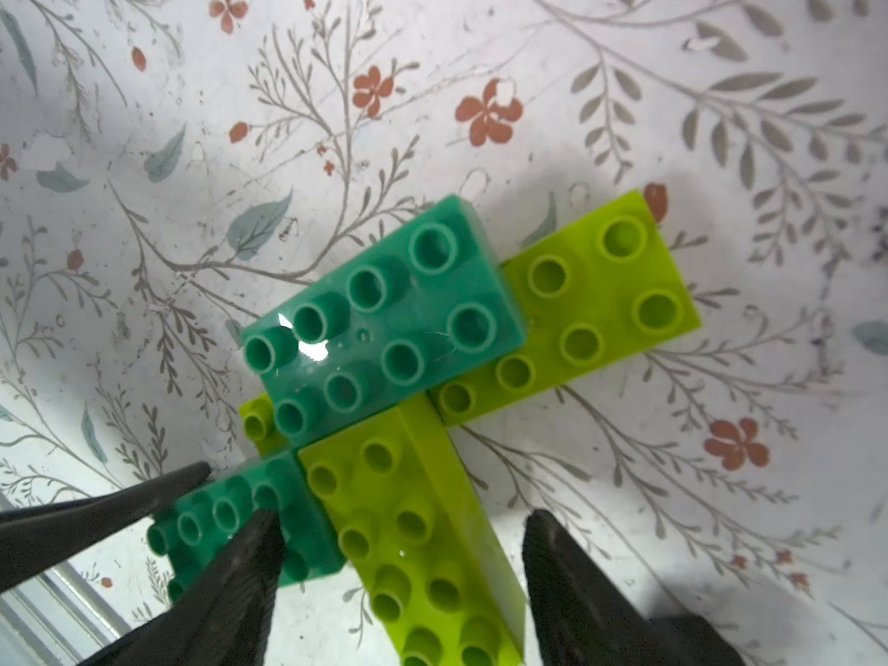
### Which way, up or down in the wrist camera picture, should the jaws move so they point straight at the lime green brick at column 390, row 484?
up

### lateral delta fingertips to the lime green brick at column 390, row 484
left: 4 millimeters

